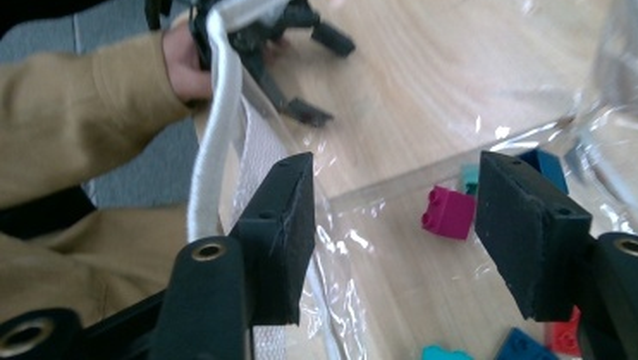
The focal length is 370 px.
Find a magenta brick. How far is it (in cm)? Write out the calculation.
Pixel: (446, 219)
Opposite edges: (442, 235), (455, 191)
Apparent size = √((455 − 442)² + (235 − 191)²) = 46 px
True size ≈ 3.3 cm
Distance = focal length × true size ÷ apparent size = 370 × 3.3 ÷ 46 = 26.5 cm
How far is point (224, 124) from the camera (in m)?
0.118
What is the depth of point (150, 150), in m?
1.192
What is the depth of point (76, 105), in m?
0.319
